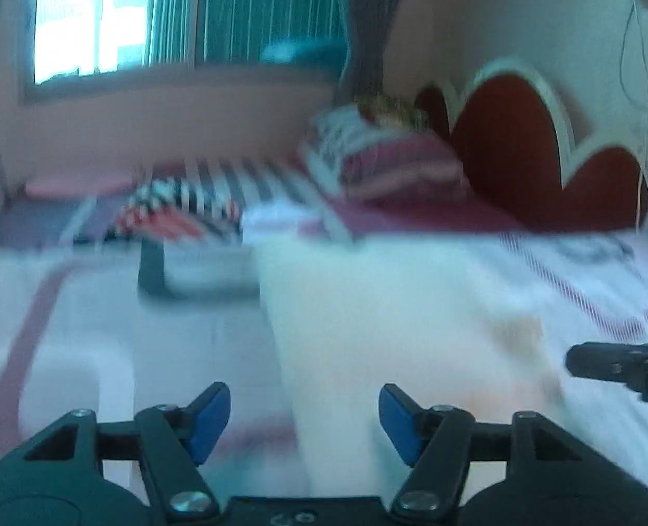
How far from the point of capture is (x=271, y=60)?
5.757 feet

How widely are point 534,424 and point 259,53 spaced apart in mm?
2112

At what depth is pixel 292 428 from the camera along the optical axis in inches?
8.38

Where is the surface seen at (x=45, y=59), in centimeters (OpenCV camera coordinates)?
(-136.6, -107.0, 137.9)

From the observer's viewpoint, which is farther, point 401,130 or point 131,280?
point 401,130

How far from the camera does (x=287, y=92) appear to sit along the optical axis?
1763 millimetres

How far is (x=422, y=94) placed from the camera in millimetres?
1861

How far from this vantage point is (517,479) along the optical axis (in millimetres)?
60

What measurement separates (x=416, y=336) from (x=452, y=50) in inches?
74.21

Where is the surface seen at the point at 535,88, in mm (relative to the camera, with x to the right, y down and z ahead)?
(780, -661, 1180)

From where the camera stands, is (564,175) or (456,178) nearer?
(564,175)

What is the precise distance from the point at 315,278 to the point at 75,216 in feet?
3.81

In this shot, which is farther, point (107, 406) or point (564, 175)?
point (564, 175)

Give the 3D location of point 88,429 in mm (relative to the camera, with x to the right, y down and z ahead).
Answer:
(-57, 39, 75)

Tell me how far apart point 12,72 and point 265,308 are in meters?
1.92

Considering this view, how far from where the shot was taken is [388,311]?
32.9 centimetres

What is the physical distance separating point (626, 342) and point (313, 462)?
37.3 cm

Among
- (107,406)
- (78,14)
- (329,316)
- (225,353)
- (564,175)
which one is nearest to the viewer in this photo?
(107,406)

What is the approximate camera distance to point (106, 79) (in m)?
1.43

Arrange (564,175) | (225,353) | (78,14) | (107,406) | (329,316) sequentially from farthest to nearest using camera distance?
(78,14), (564,175), (329,316), (225,353), (107,406)

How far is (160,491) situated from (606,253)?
72.5cm

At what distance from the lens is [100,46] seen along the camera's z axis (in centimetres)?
149.1

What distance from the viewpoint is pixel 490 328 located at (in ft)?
1.05
